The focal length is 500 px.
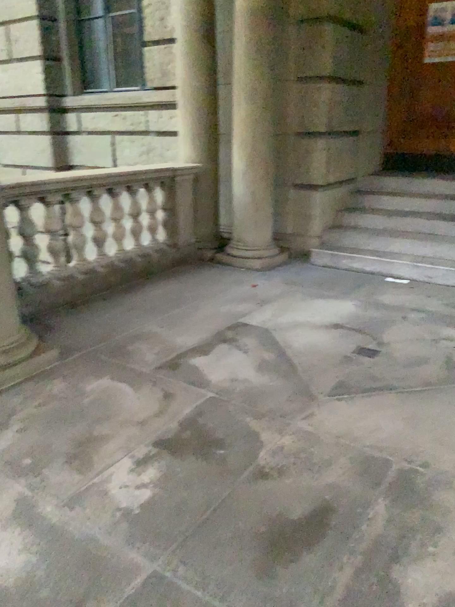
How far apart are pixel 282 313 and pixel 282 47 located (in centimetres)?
260

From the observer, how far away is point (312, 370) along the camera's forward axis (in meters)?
3.01

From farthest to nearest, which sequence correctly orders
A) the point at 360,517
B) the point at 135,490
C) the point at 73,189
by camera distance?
the point at 73,189, the point at 135,490, the point at 360,517

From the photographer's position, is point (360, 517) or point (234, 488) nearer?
point (360, 517)

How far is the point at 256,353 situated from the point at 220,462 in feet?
3.75

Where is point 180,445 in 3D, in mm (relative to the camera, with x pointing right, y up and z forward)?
(-211, -677, 2287)

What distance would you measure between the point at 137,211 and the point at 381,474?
3428 millimetres

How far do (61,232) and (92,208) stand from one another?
0.38 meters

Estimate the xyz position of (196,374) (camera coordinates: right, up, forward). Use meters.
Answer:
(-0.18, -0.46, 2.96)

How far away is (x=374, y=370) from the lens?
118 inches

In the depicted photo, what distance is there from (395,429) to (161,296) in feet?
7.79

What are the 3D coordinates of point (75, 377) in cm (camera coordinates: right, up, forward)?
(-87, -46, 291)

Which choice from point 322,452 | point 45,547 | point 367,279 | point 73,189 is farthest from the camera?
point 367,279

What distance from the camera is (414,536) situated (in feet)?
5.82

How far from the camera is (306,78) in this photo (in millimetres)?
4988

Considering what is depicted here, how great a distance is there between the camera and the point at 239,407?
2607mm

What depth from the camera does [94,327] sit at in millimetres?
3617

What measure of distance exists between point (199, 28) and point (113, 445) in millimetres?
4087

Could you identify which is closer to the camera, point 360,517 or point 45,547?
point 45,547

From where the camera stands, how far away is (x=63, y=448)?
7.47 feet

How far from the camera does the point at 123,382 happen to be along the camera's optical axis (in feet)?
9.39

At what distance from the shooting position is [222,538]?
177 centimetres

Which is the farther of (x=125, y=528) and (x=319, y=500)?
(x=319, y=500)
